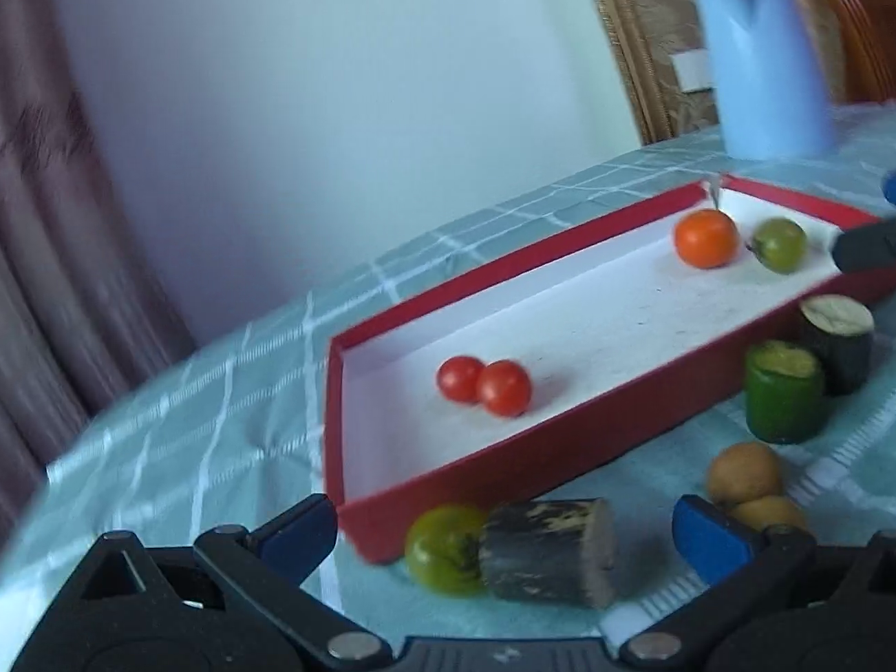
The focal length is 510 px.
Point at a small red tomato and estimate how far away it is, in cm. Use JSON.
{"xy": [503, 383], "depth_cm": 23.4}
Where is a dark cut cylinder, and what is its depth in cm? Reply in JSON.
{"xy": [545, 551], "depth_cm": 13.7}
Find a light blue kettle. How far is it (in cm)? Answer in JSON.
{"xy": [770, 85], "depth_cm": 44.9}
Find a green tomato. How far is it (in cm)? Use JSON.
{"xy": [442, 542], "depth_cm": 15.4}
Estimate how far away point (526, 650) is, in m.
0.06
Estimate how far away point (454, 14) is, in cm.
91.9
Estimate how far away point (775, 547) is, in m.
0.08
